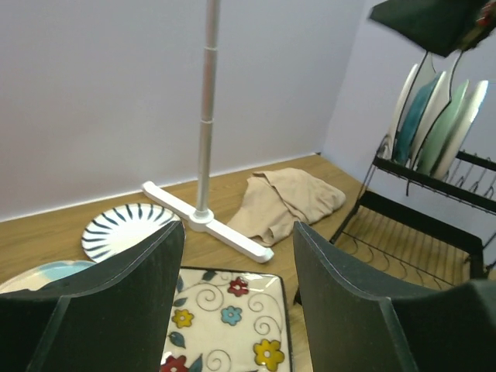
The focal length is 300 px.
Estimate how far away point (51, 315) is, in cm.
5.2
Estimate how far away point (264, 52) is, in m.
0.778
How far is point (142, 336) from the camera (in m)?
0.094
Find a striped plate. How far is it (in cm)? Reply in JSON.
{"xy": [125, 225], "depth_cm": 65.5}
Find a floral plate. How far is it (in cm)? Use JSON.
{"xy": [229, 321], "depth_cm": 50.1}
